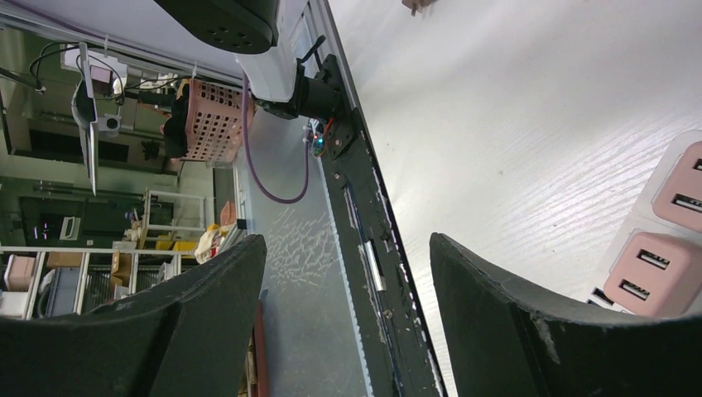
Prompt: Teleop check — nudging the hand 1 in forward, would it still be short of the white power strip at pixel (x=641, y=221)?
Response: Yes.

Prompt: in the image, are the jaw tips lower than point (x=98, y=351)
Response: No.

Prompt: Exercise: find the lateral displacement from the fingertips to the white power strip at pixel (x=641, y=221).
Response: Best guess: 18.4 cm right.

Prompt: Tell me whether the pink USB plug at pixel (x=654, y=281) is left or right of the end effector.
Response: Confirmed: right.

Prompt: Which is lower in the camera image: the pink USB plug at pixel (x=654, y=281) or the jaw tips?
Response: In the camera image, the pink USB plug at pixel (x=654, y=281) appears lower than the jaw tips.

